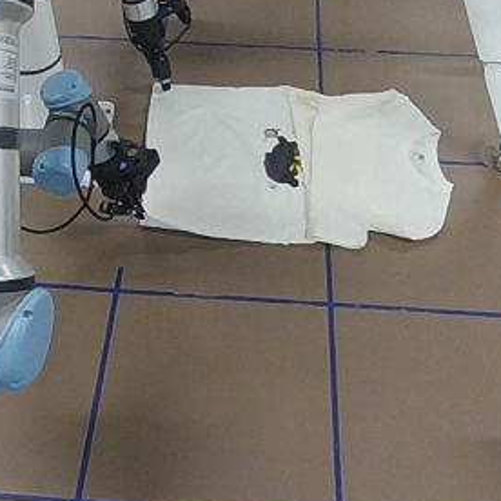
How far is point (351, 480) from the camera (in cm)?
104.3
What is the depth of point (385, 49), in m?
1.706
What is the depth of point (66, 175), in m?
0.980
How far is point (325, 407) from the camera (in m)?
1.117
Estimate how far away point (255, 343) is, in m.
1.188
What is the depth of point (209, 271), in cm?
128.3
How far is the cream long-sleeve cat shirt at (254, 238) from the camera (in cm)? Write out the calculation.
Endpoints: (144, 227), (363, 249)
True size ≈ 43.5 cm
Size in pixels = √((363 - 144)² + (249 - 227)²) = 220 px
Focal length ≈ 670 px
Depth = focal length × true size / size in pixels = 670 × 43.5 / 220 = 132.5 cm
